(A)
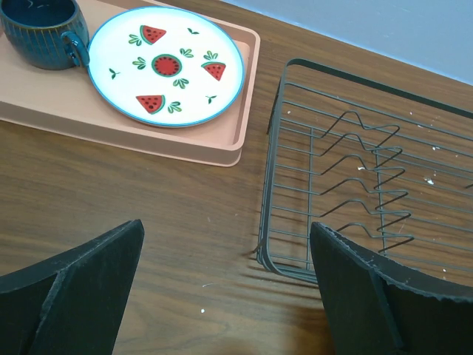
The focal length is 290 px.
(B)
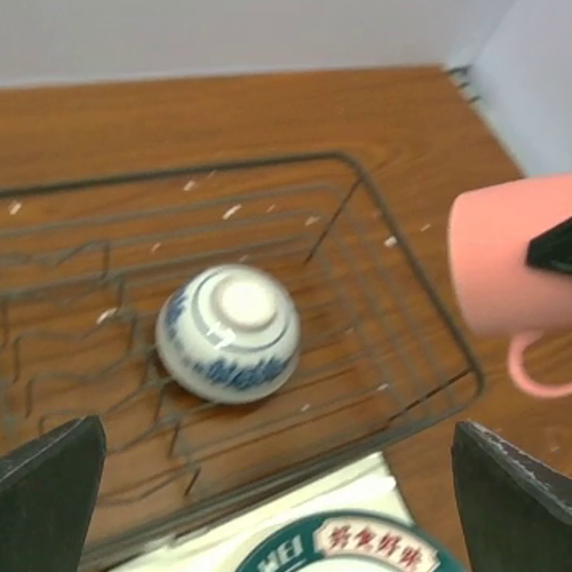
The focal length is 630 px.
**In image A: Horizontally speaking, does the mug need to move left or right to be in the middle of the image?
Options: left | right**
right

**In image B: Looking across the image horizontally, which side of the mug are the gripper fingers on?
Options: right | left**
left

